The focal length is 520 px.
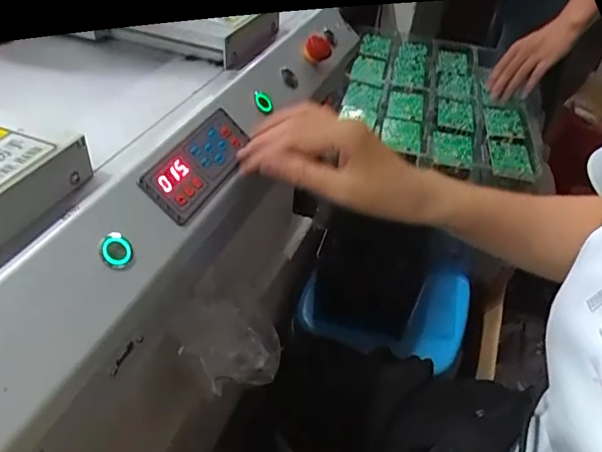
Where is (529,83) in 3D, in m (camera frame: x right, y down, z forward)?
(0.394, -0.245, 0.895)

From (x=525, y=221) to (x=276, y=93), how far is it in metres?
0.264

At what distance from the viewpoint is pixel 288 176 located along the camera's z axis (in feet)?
1.265

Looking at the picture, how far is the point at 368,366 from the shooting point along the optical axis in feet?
2.502

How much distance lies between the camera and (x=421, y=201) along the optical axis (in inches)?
15.46

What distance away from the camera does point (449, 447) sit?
1.500 feet

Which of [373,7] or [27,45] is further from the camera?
[373,7]

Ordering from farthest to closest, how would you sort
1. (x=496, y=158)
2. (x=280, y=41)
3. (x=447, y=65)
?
(x=447, y=65), (x=496, y=158), (x=280, y=41)

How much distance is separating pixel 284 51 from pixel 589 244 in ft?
1.106

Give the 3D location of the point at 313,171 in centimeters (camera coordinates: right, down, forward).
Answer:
(0.9, -4.0, 37.8)

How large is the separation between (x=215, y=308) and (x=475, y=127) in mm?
534

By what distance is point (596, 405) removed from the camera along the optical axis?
9.60 inches

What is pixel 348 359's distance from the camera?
2.473ft

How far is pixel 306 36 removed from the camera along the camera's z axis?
0.558m

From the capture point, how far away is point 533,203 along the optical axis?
0.466 metres

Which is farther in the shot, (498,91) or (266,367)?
(498,91)

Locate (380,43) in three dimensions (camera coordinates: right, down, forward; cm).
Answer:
(16.2, -36.8, 105.1)

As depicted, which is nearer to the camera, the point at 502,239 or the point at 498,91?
the point at 502,239

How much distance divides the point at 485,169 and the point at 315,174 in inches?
17.94

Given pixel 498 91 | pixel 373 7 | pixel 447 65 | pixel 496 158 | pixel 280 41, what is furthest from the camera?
pixel 373 7

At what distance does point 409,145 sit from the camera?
2.573 feet

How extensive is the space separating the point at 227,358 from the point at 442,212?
0.966 feet

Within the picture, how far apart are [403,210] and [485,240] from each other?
3.78 inches
